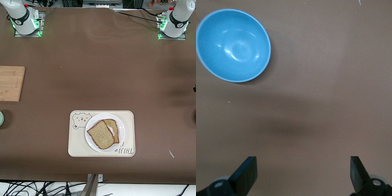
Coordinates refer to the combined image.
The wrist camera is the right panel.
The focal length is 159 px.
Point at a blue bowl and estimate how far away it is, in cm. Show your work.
Position in the image: (233, 44)
Endpoints: (208, 70), (257, 20)
Size in the image = √((257 - 208)² + (70 - 20)²) = 70 px
Real size ≈ 13.4 cm
Depth = focal length × real size / size in the image = 159 × 13.4 / 70 = 30.4 cm
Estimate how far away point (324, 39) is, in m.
0.375
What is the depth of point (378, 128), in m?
0.448
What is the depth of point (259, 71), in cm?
32.5
